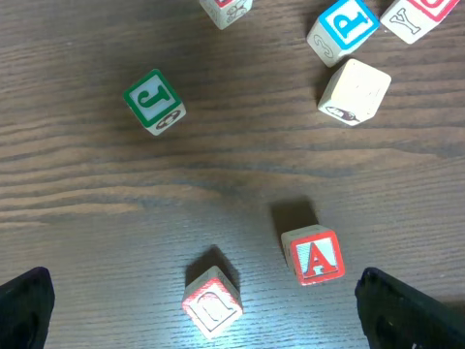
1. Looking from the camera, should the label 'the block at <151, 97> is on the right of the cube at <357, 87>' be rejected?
yes
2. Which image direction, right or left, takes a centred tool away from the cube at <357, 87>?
left
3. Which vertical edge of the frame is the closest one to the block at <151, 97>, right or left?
left
